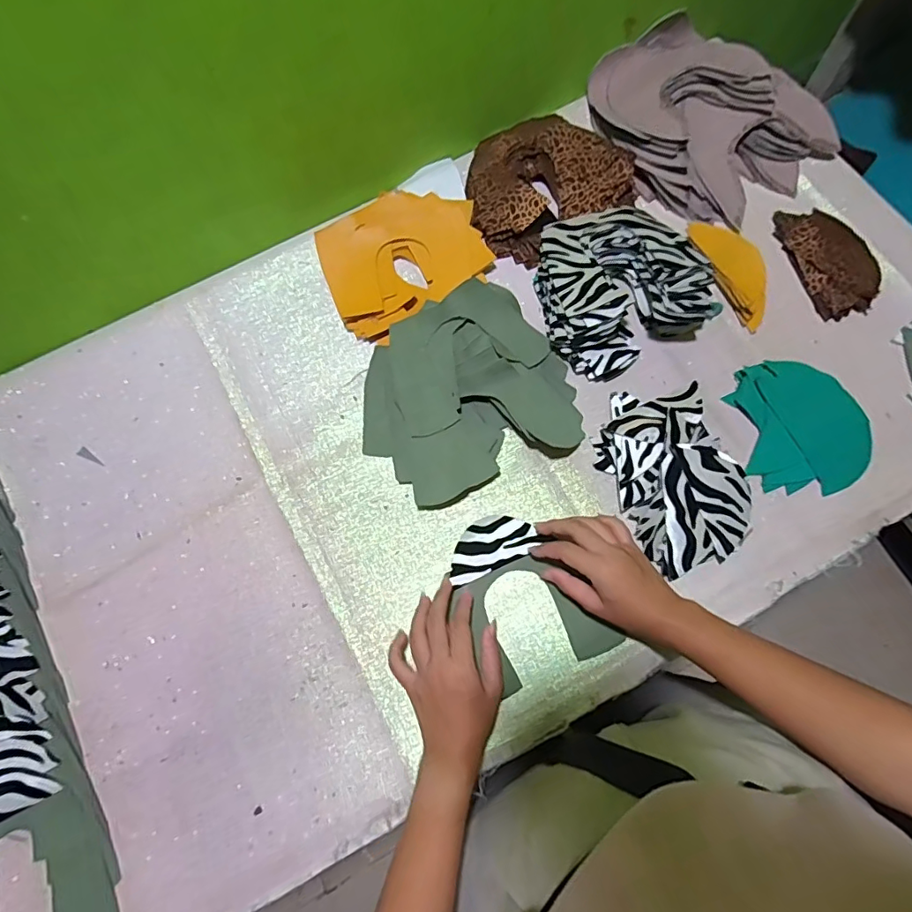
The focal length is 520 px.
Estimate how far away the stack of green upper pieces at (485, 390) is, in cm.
54.6
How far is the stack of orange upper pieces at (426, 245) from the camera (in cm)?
60.8
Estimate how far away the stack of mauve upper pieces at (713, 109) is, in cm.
61.3
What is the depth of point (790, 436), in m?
0.520
